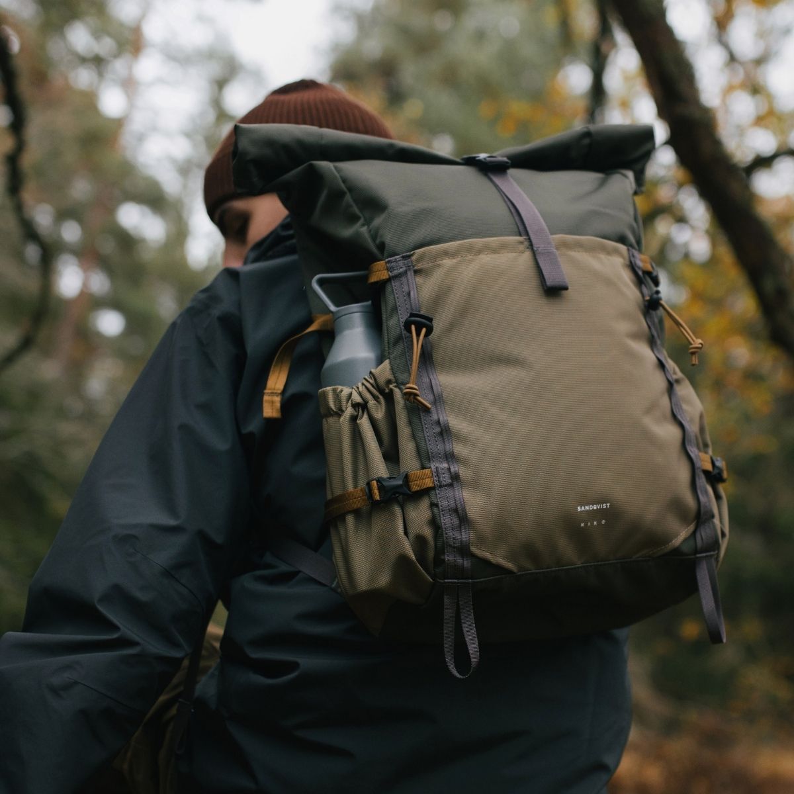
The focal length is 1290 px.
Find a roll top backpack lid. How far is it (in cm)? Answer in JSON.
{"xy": [338, 146], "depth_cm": 116.6}
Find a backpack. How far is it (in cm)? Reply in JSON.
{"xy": [499, 390], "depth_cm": 107.2}
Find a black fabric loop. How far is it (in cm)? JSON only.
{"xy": [468, 626], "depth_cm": 103.9}
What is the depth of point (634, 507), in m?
1.080
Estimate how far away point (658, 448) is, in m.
1.109
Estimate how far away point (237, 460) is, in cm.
114.7
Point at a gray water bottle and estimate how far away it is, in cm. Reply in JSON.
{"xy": [349, 336], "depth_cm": 112.3}
